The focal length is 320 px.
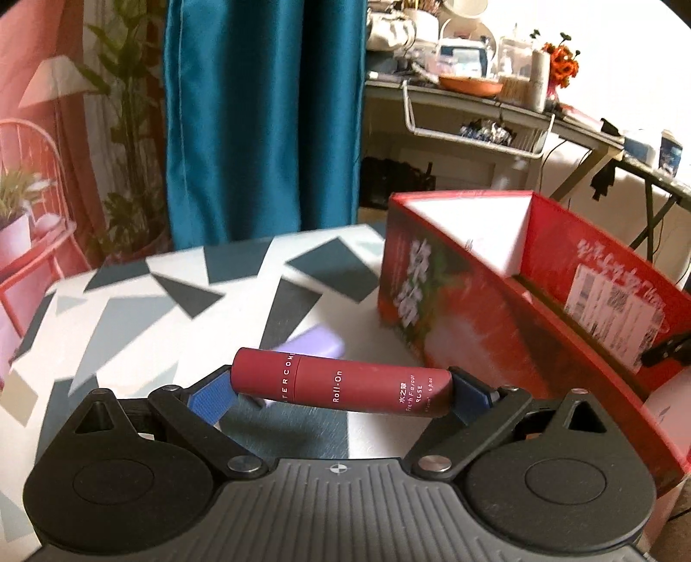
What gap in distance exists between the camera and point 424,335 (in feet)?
0.85

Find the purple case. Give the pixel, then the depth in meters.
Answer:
[315,342], 0.264 meters

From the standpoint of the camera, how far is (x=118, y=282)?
1.173ft

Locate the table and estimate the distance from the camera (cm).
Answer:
(130, 311), 31.0 cm

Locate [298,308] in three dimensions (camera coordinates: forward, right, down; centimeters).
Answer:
(33.3, -4.3, 1.7)

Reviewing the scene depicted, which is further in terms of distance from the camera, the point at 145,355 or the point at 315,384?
the point at 145,355

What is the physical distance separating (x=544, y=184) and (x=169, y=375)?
134.9 cm

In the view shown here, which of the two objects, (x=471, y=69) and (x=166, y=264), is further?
(x=471, y=69)

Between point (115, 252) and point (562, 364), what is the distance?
1043mm

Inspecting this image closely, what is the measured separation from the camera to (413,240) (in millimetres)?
248

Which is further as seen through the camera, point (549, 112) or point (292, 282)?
point (549, 112)

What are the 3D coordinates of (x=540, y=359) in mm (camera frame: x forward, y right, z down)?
(145, 106, 35)

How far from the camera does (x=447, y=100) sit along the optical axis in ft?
1.90

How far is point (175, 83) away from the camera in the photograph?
28.7 centimetres

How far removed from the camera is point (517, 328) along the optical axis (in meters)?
0.16

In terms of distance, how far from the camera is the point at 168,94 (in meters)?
0.28

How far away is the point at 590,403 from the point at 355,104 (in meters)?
0.51

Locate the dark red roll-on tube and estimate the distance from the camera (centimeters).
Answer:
(341, 387), 12.6 centimeters

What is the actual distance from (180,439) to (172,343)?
0.795 ft

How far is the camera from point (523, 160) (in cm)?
102.2
